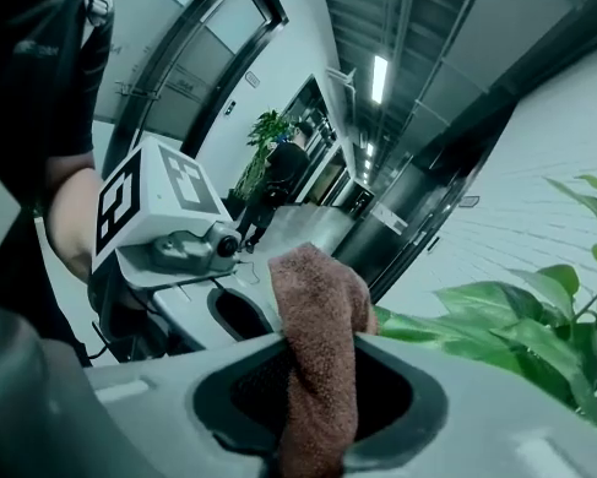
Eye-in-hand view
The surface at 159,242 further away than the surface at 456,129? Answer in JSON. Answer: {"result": false}
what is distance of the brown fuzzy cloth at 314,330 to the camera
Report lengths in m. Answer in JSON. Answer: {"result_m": 0.08}
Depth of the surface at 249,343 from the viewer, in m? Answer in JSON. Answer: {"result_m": 0.08}
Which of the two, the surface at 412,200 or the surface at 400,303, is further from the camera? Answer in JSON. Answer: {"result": "surface at 412,200"}
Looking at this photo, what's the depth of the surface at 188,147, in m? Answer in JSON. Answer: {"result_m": 1.87}
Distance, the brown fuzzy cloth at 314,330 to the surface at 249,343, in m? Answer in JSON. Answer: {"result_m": 0.03}
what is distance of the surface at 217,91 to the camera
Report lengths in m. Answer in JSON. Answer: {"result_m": 1.65}
